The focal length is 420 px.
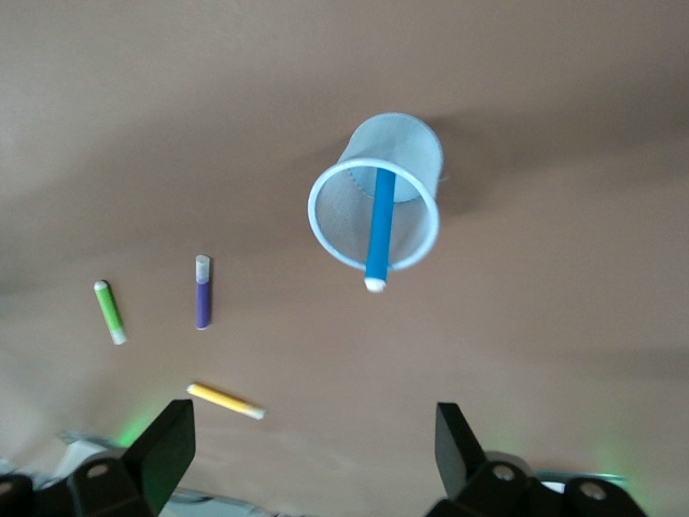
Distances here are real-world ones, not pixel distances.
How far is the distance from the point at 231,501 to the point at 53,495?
43.14 inches

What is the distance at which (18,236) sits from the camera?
572 millimetres

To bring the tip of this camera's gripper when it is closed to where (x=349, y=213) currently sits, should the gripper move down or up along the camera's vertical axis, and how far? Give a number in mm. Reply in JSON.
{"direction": "up", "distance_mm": 98}

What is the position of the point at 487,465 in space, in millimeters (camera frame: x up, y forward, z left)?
(-54, 109, -37)

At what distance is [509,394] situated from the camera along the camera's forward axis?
1.673 ft

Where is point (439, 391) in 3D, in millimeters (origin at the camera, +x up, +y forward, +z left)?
(-171, 542, -121)

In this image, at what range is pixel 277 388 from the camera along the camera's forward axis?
64.3 centimetres

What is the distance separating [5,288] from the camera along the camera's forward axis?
671mm

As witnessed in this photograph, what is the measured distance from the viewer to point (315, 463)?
0.777 meters

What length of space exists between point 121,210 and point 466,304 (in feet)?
1.338

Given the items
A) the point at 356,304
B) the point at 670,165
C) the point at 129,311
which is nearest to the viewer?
the point at 670,165

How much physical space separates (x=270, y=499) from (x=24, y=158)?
85.2cm

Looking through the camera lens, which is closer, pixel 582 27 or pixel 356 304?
pixel 582 27

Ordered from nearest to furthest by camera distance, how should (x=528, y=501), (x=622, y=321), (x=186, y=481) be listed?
1. (x=528, y=501)
2. (x=622, y=321)
3. (x=186, y=481)

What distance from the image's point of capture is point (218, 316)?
1.853 feet

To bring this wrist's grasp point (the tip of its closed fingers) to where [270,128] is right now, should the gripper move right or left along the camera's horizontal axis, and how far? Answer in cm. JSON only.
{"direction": "left", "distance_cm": 5.7}

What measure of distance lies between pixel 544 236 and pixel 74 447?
1187 millimetres

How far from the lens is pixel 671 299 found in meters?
0.371

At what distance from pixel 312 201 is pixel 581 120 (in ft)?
0.669

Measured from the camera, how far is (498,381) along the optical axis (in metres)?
0.500

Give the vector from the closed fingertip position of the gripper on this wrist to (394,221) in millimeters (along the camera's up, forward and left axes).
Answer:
(93, 192, -51)

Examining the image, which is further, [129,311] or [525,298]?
[129,311]

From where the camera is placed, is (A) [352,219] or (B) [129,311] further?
(B) [129,311]

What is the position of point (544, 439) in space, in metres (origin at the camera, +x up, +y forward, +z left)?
(-0.239, 0.549, -0.262)

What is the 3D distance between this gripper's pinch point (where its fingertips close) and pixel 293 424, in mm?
590

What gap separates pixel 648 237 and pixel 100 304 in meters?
0.668

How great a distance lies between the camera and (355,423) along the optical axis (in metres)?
0.649
